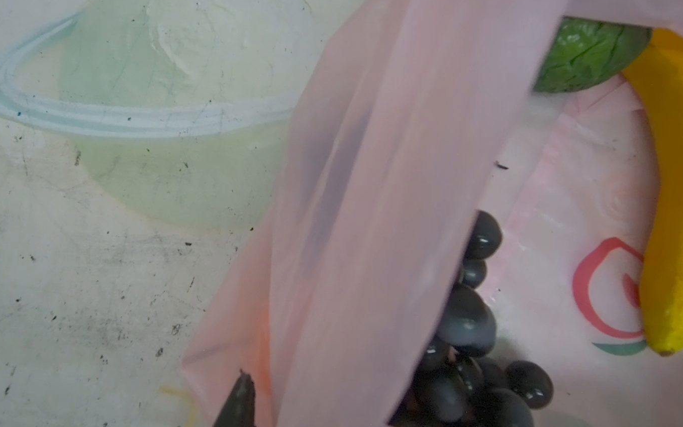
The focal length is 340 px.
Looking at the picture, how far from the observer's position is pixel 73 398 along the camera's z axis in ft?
0.458

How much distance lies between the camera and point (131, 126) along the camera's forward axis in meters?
0.178

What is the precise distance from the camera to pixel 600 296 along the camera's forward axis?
19.1 cm

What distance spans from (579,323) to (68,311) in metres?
0.249

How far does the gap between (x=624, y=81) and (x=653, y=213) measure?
7.8 centimetres

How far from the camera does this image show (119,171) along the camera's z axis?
0.170 meters

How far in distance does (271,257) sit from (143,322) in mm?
67

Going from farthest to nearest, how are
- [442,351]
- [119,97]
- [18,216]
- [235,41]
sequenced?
[235,41] > [119,97] > [18,216] > [442,351]

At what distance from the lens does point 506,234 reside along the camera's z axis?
192 mm

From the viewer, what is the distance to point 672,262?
0.592ft

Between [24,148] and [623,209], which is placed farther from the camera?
[623,209]

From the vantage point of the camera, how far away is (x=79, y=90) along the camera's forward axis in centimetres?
17.9

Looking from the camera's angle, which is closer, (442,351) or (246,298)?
(442,351)

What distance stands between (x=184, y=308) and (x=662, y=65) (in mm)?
281

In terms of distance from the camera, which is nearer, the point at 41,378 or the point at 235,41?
the point at 41,378

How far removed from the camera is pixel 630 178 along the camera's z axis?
0.702 feet

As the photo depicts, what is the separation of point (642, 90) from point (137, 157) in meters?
0.292

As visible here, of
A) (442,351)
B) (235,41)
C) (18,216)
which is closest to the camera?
(442,351)

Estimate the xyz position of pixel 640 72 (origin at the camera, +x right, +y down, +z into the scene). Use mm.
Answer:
(170, -77, 219)

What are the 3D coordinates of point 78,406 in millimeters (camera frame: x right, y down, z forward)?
(-117, 80, 139)

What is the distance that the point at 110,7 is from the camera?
198 mm

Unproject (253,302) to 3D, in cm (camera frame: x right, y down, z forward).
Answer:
(-4.4, 4.1, 16.3)
